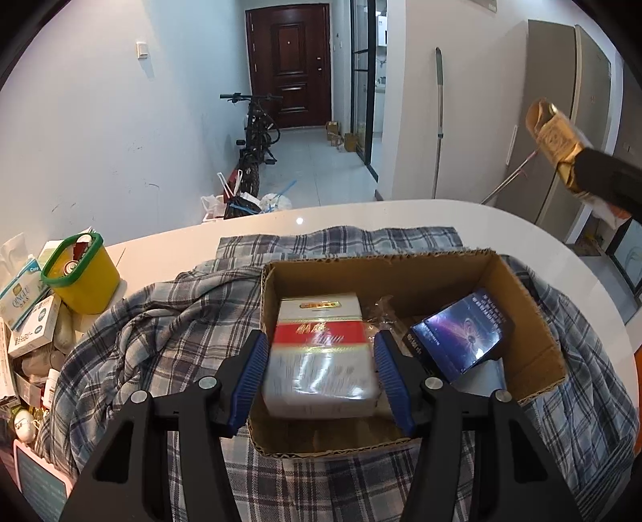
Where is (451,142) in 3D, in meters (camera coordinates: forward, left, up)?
(1.211, -0.800, 0.788)

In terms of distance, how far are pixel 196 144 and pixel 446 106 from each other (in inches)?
61.37

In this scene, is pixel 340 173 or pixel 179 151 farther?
pixel 340 173

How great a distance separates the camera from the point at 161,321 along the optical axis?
8.98 inches

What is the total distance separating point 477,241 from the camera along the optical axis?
1.137 ft

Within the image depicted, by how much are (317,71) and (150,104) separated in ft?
10.123

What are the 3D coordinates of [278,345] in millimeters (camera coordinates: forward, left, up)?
(134, 24, -42)

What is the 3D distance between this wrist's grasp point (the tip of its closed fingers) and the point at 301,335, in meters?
0.015

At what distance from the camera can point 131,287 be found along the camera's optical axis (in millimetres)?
292

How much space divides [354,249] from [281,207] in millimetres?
1217

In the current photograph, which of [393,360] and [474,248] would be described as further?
[474,248]

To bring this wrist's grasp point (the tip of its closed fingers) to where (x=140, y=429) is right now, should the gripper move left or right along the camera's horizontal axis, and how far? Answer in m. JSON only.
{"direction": "left", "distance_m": 0.052}

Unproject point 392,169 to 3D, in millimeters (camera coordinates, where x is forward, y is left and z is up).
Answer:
(1429, -454, 647)

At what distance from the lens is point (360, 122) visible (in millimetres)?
2239

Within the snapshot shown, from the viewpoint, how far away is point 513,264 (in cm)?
24.7

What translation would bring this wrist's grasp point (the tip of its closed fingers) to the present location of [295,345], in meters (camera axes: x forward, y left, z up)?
(0.003, 0.014, -0.007)

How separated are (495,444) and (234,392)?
85 mm

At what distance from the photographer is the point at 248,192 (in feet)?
5.491

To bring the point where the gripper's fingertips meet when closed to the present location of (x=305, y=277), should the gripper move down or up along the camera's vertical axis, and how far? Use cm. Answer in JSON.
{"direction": "up", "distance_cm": 3.0}

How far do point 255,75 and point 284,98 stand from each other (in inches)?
23.70

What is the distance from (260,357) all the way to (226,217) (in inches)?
53.01

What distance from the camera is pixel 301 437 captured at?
6.43 inches

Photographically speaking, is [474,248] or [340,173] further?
[340,173]

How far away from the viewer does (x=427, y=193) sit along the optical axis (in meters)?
1.465

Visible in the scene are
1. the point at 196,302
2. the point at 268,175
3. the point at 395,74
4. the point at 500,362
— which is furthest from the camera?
the point at 268,175

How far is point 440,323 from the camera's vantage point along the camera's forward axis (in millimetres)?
161

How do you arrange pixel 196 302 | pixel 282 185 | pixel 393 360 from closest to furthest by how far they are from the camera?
pixel 393 360, pixel 196 302, pixel 282 185
